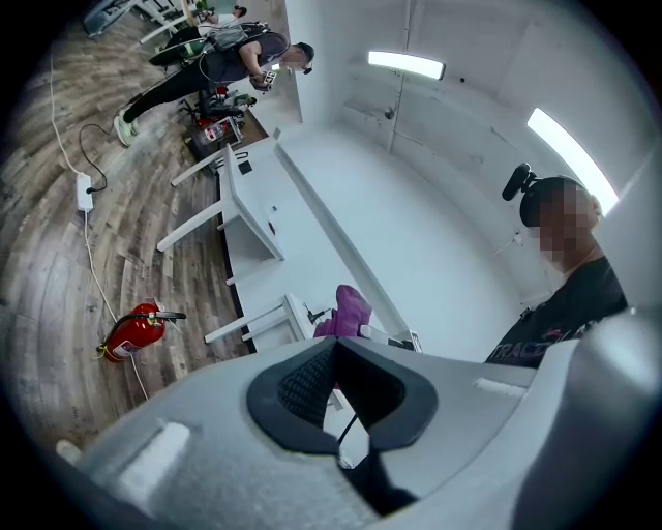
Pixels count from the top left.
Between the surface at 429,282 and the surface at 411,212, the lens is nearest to the surface at 429,282.
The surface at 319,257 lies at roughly 5.6 feet from the camera.
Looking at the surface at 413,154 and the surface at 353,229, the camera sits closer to the surface at 353,229.
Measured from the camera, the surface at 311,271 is 5.4 feet away.
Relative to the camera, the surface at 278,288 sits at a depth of 5.2 feet.
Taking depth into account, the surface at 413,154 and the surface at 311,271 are 7.6 feet apart.
